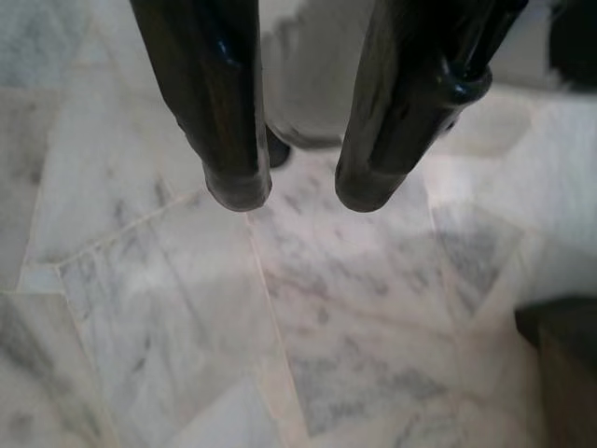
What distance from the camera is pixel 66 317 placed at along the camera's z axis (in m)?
0.593

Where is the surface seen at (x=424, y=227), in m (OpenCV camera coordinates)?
(0.216, 0.005, 0.648)

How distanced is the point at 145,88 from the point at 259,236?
0.964 ft

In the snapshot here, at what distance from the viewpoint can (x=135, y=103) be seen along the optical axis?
0.566 meters

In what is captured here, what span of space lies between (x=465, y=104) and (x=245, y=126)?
0.121ft

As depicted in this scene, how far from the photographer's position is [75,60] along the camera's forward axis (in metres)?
0.548

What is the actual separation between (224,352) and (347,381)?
0.227 m

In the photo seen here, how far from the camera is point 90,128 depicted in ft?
1.848

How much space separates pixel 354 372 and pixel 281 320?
168mm

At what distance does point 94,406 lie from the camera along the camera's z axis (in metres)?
0.616

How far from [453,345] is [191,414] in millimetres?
492

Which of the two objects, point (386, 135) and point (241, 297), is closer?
point (386, 135)

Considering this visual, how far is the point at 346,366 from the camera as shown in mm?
659

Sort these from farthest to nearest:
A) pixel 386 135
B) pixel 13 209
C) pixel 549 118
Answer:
1. pixel 549 118
2. pixel 13 209
3. pixel 386 135

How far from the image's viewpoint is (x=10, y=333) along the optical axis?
0.584 meters

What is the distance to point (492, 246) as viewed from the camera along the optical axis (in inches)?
26.43

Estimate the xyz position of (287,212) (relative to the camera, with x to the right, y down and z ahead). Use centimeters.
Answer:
(-2.4, -2.0, 61.5)

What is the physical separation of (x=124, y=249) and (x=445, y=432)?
68.9cm

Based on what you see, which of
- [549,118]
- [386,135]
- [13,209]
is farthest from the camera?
[549,118]

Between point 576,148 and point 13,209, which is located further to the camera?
point 576,148

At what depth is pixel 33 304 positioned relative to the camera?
584 millimetres

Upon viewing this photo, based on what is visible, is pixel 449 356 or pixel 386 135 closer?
pixel 386 135

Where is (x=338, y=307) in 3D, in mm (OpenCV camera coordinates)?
(63, 146, 645)
